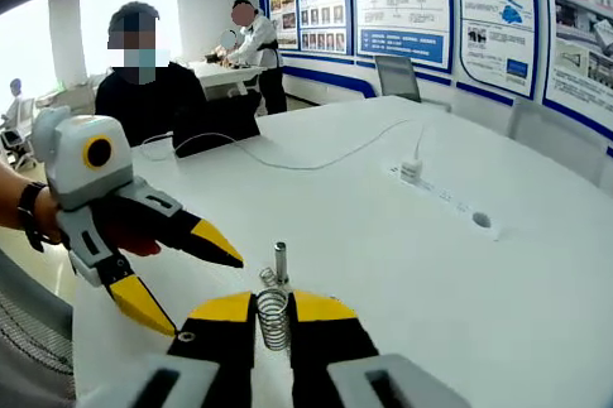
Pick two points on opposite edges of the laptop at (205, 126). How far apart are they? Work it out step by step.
True size ~ 21.4 cm
Edges: (172, 136), (254, 112)
Size in the image = sqrt((254 - 172)**2 + (136 - 112)**2) = 85 px
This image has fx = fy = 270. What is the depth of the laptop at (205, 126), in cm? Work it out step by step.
Distance from the camera = focal length * true size / size in the image = 270 * 21.4 / 85 = 68.0 cm
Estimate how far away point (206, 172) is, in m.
0.538
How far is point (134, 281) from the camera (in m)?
0.139
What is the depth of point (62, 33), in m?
2.797
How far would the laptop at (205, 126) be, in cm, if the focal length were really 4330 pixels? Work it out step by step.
Distance from the camera = focal length * true size / size in the image = 4330 * 21.4 / 85 = 1090.1 cm
